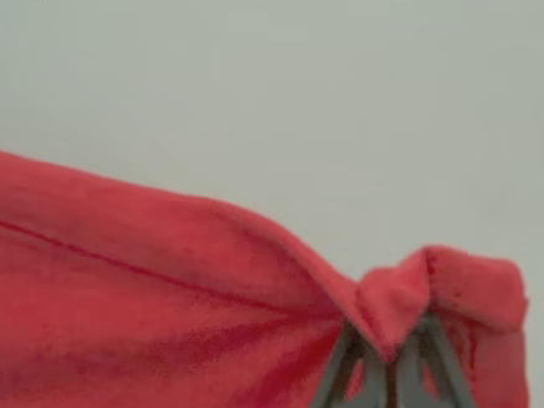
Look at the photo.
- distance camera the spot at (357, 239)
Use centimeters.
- Roughly 40.6 centimeters.
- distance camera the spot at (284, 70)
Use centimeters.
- Roughly 41.0 centimeters.
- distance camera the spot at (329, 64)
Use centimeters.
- Roughly 39.6 centimeters.
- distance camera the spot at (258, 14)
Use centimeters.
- Roughly 41.2 centimeters.
